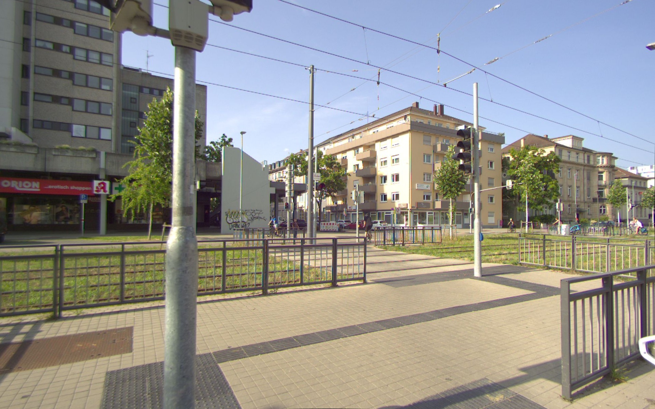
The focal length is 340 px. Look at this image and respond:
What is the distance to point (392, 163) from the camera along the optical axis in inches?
2050

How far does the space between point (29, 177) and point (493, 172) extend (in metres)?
61.1

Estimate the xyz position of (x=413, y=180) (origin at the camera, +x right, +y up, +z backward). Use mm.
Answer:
(12355, 3795, -49563)

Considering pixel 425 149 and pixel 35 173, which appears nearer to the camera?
pixel 35 173

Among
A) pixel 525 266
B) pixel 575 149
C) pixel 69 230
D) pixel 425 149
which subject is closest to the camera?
pixel 525 266

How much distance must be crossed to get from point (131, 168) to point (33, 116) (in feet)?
73.5

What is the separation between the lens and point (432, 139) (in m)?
51.7

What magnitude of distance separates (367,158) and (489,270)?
51574 millimetres

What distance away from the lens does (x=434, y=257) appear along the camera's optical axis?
11427 mm

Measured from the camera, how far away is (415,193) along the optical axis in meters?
49.6

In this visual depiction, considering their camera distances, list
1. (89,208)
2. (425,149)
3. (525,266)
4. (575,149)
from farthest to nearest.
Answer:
(575,149)
(425,149)
(89,208)
(525,266)

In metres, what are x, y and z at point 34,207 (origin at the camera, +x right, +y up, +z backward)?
(-27.04, -0.03, -30.78)

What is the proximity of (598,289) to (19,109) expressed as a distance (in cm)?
4845

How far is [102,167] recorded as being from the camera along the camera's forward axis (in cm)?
2740

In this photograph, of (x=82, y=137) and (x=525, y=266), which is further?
(x=82, y=137)

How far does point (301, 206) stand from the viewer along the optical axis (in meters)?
80.0

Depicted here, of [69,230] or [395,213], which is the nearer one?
[69,230]

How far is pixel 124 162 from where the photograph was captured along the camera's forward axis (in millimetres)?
28145

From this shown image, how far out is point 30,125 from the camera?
35157mm

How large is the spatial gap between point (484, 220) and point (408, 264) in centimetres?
5132

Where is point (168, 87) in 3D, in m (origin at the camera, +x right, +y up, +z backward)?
(-0.85, 0.60, -1.76)

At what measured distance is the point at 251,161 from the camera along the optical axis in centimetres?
3412

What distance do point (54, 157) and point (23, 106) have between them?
15656mm
